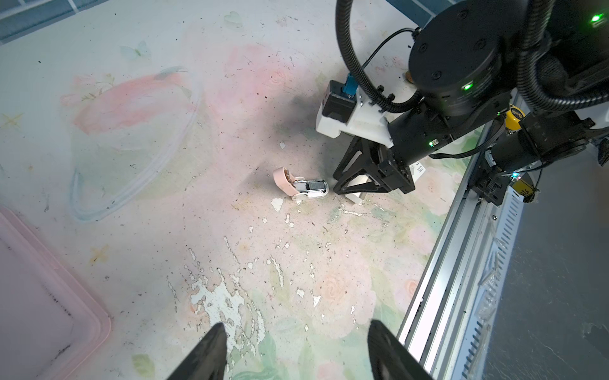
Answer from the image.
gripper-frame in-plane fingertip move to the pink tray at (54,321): Left by 9.7 inches / down by 4.2 inches.
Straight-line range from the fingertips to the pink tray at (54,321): 11.1 inches.
